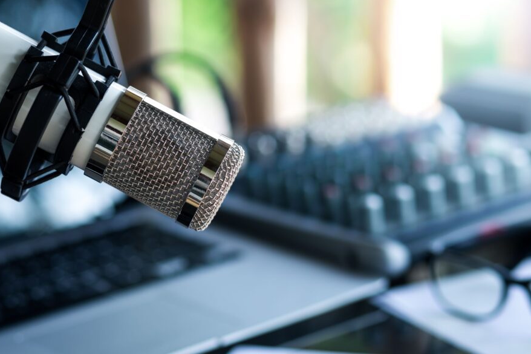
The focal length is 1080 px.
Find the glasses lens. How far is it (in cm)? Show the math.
Pixel: (467, 285)
Edge pixels: (433, 265), (499, 304)
Span in pixels = sqrt((499 - 433)^2 + (304 - 265)^2) = 77 px
True span: about 5.3 cm
Distance from the camera = focal length * true span / span in pixels = 1080 * 5.3 / 77 = 74.3 cm
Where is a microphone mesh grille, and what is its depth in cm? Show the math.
Pixel: (158, 159)
Edge pixels: (143, 201), (172, 117)
Span in pixels = sqrt((172 - 143)^2 + (201 - 117)^2) = 89 px
True span: about 4.1 cm
Distance from the camera = focal length * true span / span in pixels = 1080 * 4.1 / 89 = 49.8 cm
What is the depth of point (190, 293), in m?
0.749
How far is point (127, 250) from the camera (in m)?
0.818
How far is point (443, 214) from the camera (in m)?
0.836
